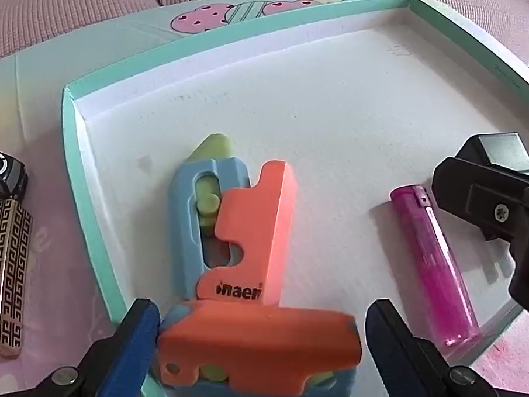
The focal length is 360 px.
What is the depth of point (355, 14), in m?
0.250
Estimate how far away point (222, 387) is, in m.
0.116
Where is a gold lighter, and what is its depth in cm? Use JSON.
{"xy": [10, 233], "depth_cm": 15.0}
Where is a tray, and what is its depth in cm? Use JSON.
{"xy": [367, 90], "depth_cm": 22.2}
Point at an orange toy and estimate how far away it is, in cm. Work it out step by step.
Pixel: (253, 220)
Edge pixels: (215, 225), (288, 238)
Apparent span = √((288 − 215)² + (238 − 225)²) = 74 px
Physical span ≈ 3.1 cm
Distance = focal length × physical span ÷ apparent span = 360 × 3.1 ÷ 74 = 15.1 cm
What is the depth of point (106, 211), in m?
0.174
